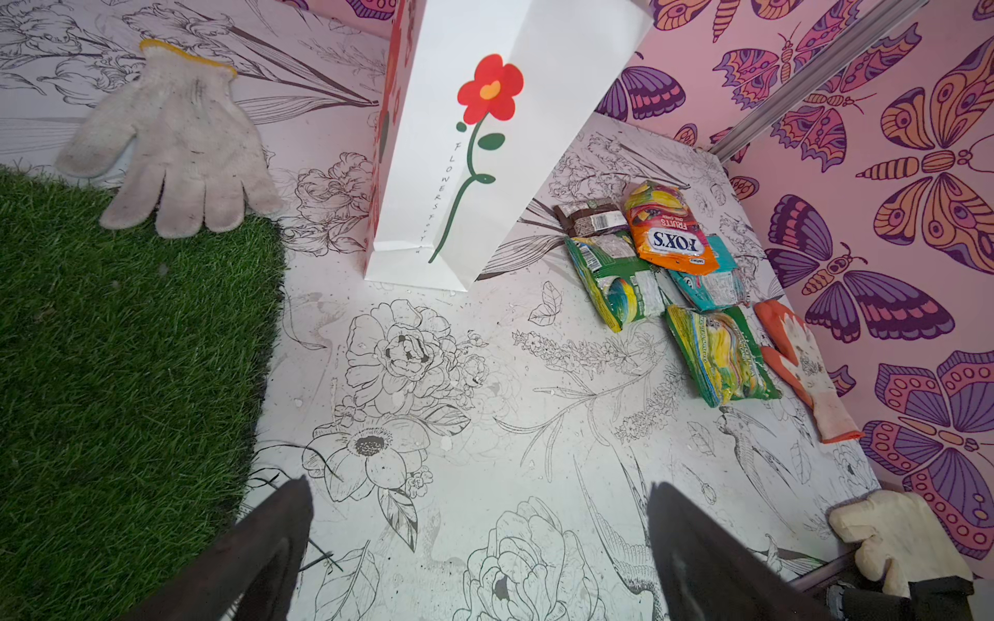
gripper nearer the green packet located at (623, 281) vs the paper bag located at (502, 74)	the paper bag
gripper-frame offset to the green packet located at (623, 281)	right 0.194 m, down 0.090 m and forward 0.352 m
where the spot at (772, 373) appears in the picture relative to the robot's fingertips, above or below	above
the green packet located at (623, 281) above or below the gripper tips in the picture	above
